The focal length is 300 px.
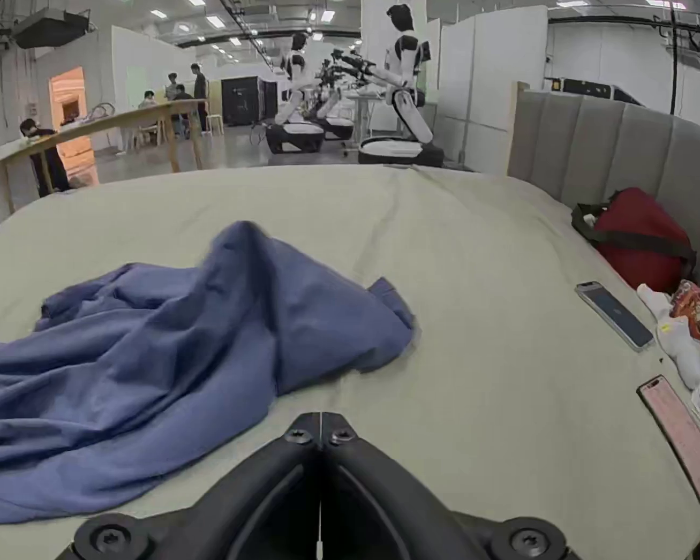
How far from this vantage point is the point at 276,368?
22.8 cm

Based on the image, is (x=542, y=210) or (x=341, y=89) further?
(x=341, y=89)

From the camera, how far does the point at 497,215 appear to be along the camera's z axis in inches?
24.42

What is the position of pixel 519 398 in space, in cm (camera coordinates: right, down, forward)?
(15.1, 10.2, 23.0)

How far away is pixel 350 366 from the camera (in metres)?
0.26

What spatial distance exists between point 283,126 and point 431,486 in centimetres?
382.9

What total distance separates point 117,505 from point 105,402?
8.1cm

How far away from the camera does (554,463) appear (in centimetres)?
17.4

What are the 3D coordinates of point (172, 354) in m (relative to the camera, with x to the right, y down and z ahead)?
(-0.133, 0.056, 0.198)

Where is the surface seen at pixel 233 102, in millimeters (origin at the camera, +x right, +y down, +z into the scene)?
(-2824, -4483, 6406)

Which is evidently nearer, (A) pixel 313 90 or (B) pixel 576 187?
(B) pixel 576 187

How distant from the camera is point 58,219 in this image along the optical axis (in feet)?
1.88

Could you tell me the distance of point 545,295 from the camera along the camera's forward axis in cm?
36.7

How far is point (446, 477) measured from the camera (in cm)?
17.3

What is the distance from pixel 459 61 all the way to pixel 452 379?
3.77 m

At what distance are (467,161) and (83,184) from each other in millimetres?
4311

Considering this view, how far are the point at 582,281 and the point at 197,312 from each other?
537mm

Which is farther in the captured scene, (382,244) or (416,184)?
(416,184)

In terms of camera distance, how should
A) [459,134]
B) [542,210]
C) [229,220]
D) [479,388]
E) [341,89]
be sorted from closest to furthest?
[479,388], [229,220], [542,210], [459,134], [341,89]

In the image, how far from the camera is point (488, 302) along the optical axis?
347 mm

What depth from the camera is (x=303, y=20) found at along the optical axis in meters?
5.86

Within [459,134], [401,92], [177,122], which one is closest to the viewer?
[401,92]

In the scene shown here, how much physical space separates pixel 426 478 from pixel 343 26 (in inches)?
347.90
